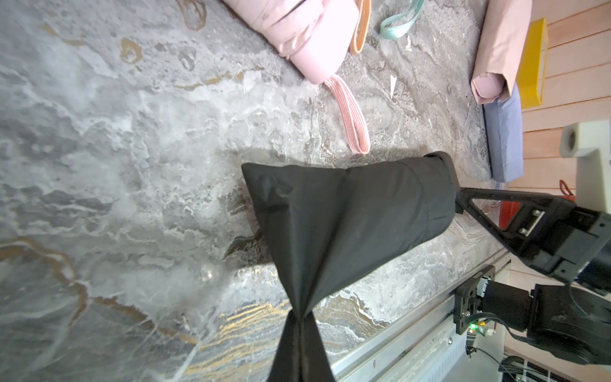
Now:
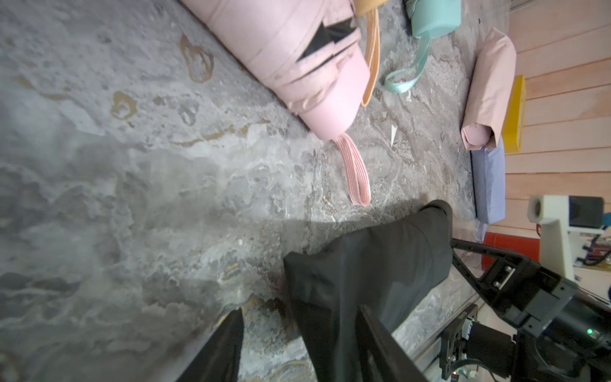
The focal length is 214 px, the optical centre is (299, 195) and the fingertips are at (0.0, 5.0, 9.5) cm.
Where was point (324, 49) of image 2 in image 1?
out of view
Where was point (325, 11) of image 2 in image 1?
out of view
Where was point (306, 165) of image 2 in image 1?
[302, 112]
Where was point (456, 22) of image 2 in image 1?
out of view
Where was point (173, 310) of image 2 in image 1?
[190, 235]
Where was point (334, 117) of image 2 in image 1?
[323, 56]
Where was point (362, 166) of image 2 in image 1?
[359, 112]
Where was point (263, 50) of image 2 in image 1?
out of view
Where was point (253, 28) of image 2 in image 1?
out of view
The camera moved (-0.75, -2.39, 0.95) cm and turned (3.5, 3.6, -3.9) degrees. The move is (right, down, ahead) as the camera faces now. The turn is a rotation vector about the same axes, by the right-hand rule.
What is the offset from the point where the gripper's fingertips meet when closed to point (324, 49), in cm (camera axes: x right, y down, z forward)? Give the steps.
Match in image 1: out of view, so can't triangulate
Estimated depth ~ 9.0 cm
Right of the camera ~ 1.1 cm
Down from the camera ~ -5.8 cm
Offset = (right, down, depth) - fingertips = (1.1, -5.8, 9.0) - (0.0, 5.0, 9.5) = (1.1, -10.8, -0.5) cm
Between the fingers? no
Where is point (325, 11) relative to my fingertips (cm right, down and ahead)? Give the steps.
Match in image 1: out of view, so can't triangulate
Estimated depth ~ 8.7 cm
Right of the camera ~ 1.0 cm
Down from the camera ~ -7.0 cm
Offset = (right, down, depth) - fingertips = (1.0, -7.0, 8.7) - (0.0, 5.0, 9.5) = (1.0, -12.0, -0.8) cm
Between the fingers? no
